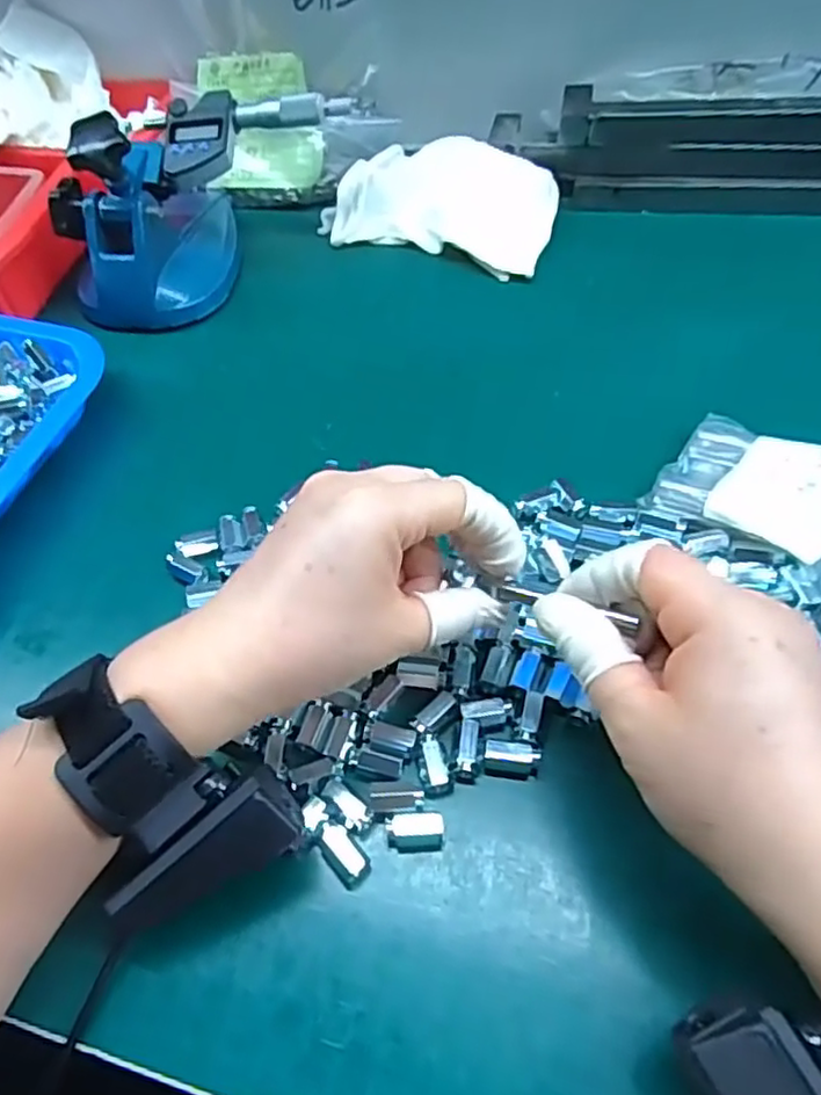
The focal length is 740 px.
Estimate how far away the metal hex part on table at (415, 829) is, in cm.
28.0
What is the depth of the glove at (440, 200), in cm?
51.2
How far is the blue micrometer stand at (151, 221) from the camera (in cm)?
49.5
